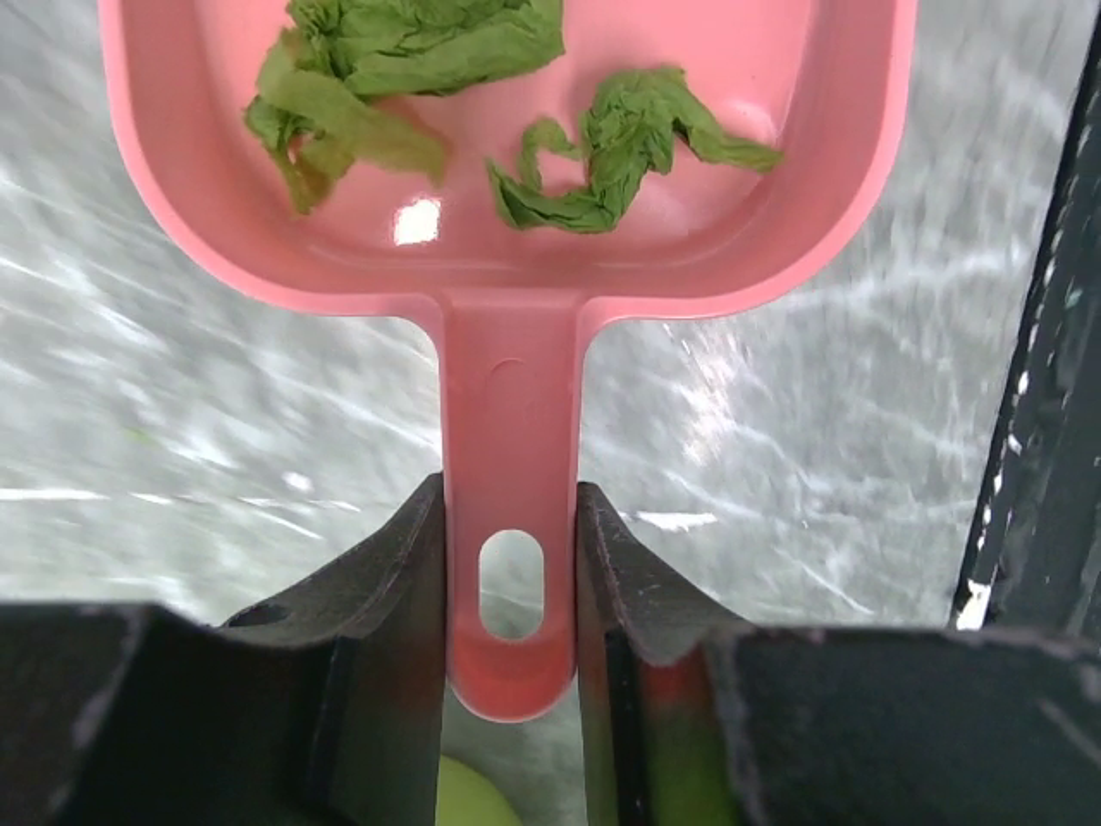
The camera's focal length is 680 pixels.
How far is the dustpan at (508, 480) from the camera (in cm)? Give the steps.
Physical size ≈ 13.1 cm
Edge pixels: (508, 81), (508, 720)
Apparent size = 720 - 81 = 639 px
Distance = focal length × physical size / apparent size = 680 × 13.1 / 639 = 13.9 cm
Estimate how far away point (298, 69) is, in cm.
13.5
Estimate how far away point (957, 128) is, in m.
0.21
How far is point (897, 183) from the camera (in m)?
0.22
